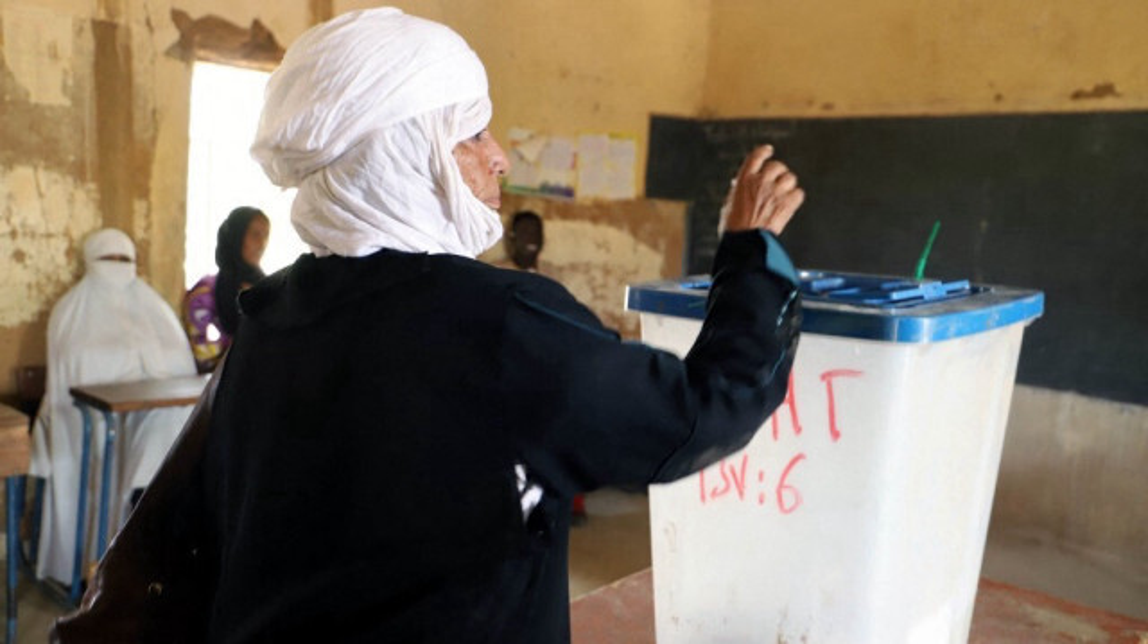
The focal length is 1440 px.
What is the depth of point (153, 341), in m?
4.483
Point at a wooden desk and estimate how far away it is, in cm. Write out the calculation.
Pixel: (112, 409)
Opposite edges: (70, 598), (146, 381)
Size in the image = sqrt((146 - 70)^2 + (598 - 381)^2) = 230 px
Physical size ≈ 65.7 cm
Depth = focal length * physical size / size in the image = 1440 * 65.7 / 230 = 411.3 cm
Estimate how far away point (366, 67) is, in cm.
215.8
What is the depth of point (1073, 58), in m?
4.979
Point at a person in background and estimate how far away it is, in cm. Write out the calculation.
Pixel: (88, 357)
Opposite edges: (63, 580), (131, 243)
Size in the image = sqrt((131 - 63)^2 + (580 - 243)^2) = 344 px
Physical size ≈ 104.1 cm
Depth = focal length * physical size / size in the image = 1440 * 104.1 / 344 = 435.8 cm
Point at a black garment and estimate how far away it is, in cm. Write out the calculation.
Pixel: (234, 266)
Opposite edges: (226, 332), (243, 207)
Size in the image = sqrt((243 - 226)^2 + (332 - 207)^2) = 126 px
Physical size ≈ 40.4 cm
Depth = focal length * physical size / size in the image = 1440 * 40.4 / 126 = 461.7 cm
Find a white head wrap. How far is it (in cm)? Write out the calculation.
Pixel: (377, 137)
Opposite edges: (339, 17), (413, 250)
Size in the image = sqrt((413 - 339)^2 + (250 - 17)^2) = 244 px
Physical size ≈ 36.8 cm
Depth = focal length * physical size / size in the image = 1440 * 36.8 / 244 = 217.2 cm
